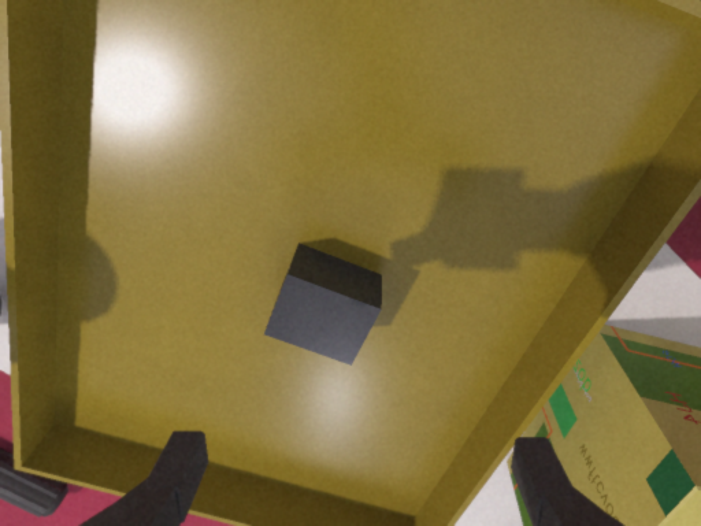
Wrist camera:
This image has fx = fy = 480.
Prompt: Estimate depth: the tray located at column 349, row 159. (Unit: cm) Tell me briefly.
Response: About 19.5 cm from the camera.

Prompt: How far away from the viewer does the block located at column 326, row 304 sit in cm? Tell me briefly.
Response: 19.7 cm.

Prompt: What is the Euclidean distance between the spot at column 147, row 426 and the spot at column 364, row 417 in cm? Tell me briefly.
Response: Best guess: 12.8 cm.

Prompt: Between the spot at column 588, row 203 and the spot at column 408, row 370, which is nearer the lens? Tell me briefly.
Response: That's the spot at column 588, row 203.

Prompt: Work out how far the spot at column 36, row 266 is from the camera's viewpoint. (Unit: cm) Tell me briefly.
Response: Close to 21.1 cm.

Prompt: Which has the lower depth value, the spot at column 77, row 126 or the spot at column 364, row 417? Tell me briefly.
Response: Closer: the spot at column 77, row 126

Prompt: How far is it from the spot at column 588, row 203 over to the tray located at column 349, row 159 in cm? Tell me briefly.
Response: Just about 9.9 cm.

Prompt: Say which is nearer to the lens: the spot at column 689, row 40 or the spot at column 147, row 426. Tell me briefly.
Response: Pretty sure it's the spot at column 689, row 40.

